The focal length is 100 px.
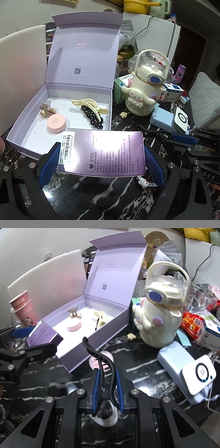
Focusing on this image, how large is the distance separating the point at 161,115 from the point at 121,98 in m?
0.142

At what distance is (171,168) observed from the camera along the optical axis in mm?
66

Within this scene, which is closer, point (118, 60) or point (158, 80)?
point (158, 80)

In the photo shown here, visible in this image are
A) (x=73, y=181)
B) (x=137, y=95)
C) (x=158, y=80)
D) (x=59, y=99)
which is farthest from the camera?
(x=59, y=99)

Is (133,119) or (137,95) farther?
(133,119)

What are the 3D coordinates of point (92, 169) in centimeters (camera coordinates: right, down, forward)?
(-1.6, 5.7, 8.8)

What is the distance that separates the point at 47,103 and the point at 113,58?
0.842 feet

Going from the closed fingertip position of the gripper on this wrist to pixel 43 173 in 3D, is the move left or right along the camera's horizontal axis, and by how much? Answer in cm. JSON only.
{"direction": "left", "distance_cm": 4.0}

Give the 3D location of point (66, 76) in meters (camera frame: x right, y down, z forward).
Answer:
(-0.130, -0.106, 0.289)

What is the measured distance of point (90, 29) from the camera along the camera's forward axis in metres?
0.258

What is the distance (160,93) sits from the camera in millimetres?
265

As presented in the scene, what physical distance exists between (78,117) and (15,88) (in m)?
0.207

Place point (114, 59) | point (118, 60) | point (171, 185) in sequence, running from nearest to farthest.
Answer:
1. point (171, 185)
2. point (114, 59)
3. point (118, 60)

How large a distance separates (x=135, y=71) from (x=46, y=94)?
0.951 feet

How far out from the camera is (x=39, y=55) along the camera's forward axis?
219 millimetres

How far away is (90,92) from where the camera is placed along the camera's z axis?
311 mm

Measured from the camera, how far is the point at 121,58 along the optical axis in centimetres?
41.5

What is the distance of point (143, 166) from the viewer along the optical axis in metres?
0.094

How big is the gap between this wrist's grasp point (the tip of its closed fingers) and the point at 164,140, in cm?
10.8

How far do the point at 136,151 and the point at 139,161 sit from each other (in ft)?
0.040

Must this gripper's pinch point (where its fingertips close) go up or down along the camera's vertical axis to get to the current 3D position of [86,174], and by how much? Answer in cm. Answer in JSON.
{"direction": "down", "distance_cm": 2.2}

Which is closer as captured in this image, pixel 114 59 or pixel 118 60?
pixel 114 59

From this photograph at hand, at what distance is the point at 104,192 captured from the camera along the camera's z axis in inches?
6.21

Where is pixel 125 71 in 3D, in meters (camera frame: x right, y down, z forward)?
(0.085, -0.199, 0.515)

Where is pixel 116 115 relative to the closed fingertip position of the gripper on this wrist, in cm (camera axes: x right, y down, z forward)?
(3.2, -2.3, 18.5)

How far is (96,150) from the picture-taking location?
9.9cm

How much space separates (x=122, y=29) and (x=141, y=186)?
60.9 centimetres
